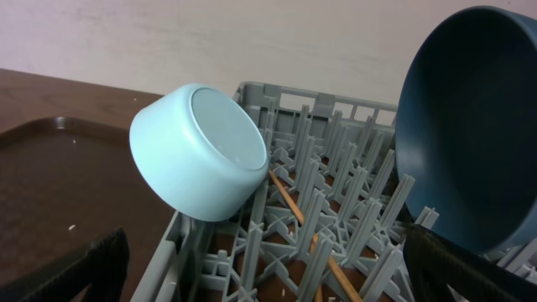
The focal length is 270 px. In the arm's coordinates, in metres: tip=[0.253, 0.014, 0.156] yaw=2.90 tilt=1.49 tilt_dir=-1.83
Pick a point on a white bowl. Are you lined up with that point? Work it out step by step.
White bowl: at (201, 153)
Spot straight below the gripper: below the picture
Gap right in the picture: about -0.040 m
Gap up in the picture: about 0.089 m
Picture right, in the arm's axes = (cos(yaw), sin(yaw)) = (cos(2.90), sin(2.90)) = (-0.971, 0.239)
Picture up, in the arm's axes = (-sin(yaw), cos(yaw)) = (-0.239, -0.971)
Move = gap right * picture right + gap up * picture up = -0.040 * (-0.971, 0.239) + 0.089 * (-0.239, -0.971) = (0.018, -0.096) m
New position = tip + move = (0.253, 0.014) + (0.018, -0.096) = (0.271, -0.082) m
Distance to move = sqrt(0.018^2 + (-0.096)^2) = 0.098 m
Lined up (within 0.02 m)? 0.098 >= 0.02, so no
